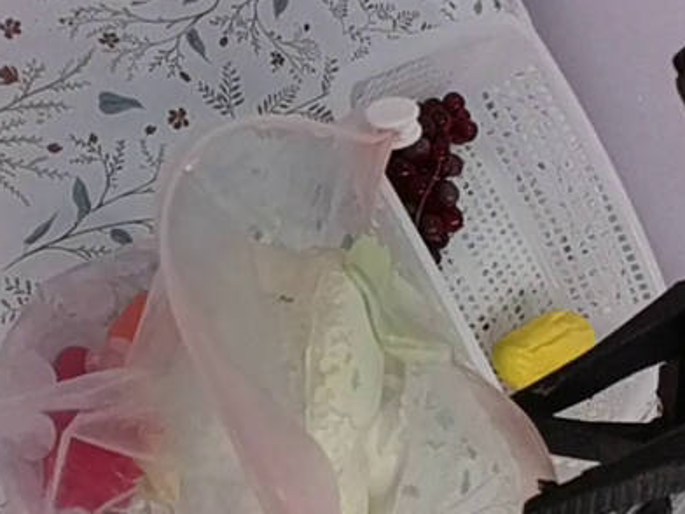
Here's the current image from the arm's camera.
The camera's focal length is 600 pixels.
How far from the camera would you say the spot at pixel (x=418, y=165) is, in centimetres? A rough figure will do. ~46 centimetres.
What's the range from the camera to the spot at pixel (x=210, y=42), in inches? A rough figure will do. ~17 inches.
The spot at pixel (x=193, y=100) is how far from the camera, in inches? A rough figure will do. ~17 inches.
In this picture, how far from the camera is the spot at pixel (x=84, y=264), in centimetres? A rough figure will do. ~35 centimetres.
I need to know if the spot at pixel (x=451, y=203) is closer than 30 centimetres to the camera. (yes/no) No.
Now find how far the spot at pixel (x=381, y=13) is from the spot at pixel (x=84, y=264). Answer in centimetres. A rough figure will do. ~37 centimetres.
